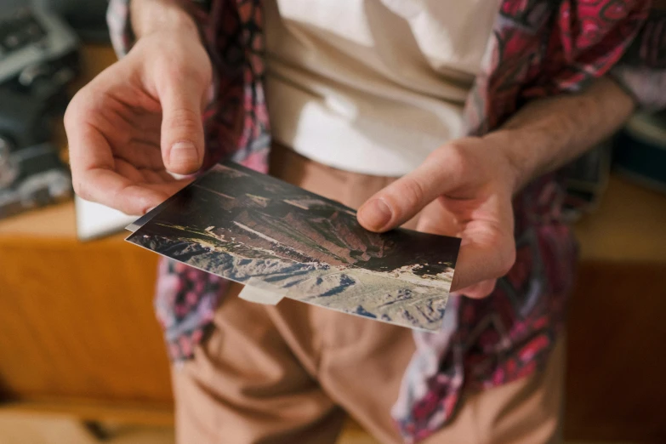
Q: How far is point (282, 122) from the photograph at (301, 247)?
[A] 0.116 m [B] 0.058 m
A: A
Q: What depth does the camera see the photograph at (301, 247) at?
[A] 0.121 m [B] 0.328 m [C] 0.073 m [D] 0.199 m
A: B
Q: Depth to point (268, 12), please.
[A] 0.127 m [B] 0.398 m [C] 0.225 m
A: B
